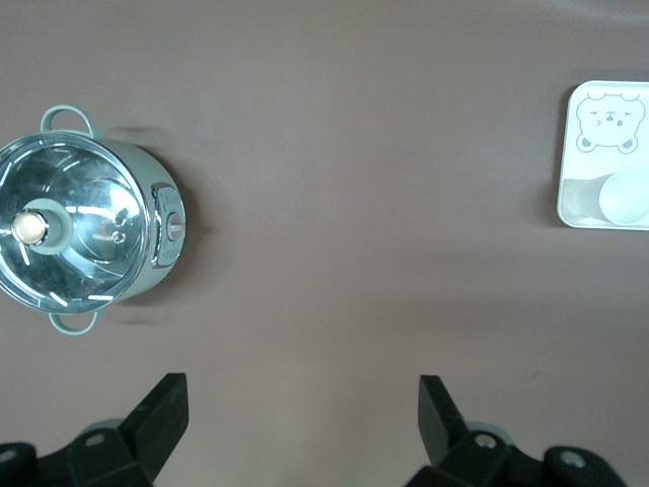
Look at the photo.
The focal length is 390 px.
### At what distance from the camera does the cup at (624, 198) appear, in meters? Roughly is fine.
~0.52 m

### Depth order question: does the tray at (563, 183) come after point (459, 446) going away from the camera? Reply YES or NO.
YES

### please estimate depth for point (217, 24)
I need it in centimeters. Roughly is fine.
~61 cm

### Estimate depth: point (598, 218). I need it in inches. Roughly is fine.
~22 in

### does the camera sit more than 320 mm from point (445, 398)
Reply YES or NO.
NO

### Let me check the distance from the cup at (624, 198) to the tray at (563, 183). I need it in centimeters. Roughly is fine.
~10 cm

